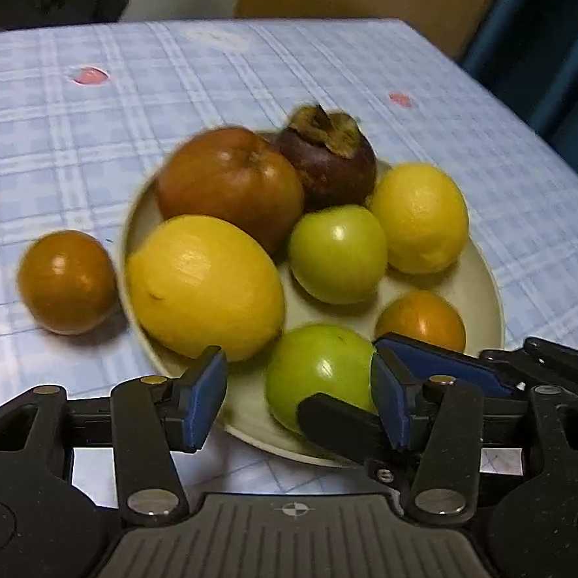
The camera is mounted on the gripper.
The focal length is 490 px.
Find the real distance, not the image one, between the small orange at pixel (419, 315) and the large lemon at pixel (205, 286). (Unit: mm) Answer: 93
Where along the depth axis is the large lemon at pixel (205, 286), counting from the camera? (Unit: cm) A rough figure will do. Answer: 16
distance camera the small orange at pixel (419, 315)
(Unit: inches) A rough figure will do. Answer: 8
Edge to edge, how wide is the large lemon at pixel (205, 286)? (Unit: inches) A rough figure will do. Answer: 2
